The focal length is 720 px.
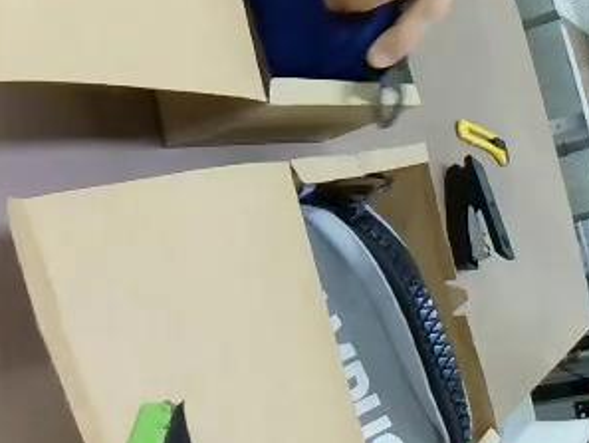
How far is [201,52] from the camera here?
1.131ft

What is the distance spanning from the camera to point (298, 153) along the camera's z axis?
0.550 meters

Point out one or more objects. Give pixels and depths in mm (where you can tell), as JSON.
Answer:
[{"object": "utility knife", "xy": [480, 142]}, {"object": "black stapler", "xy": [478, 213], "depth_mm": 801}]

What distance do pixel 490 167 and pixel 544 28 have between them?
5.176ft

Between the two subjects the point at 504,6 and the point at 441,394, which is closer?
the point at 441,394

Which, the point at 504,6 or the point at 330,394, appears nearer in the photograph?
the point at 330,394

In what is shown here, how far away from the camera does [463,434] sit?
1.369ft

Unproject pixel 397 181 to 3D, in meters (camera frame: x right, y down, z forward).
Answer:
(0.079, -0.030, 0.546)

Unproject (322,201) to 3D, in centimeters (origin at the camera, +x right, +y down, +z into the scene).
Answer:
(1.6, -1.2, 42.8)

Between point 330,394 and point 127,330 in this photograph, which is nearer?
point 127,330

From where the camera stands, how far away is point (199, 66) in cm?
33.8

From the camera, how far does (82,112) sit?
39.4cm

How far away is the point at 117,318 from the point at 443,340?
0.746 feet

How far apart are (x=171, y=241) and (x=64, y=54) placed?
3.34 inches

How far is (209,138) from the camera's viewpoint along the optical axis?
1.476 ft

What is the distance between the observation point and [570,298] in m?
1.035

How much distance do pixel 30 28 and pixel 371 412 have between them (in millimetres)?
278

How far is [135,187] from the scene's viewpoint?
27.8cm
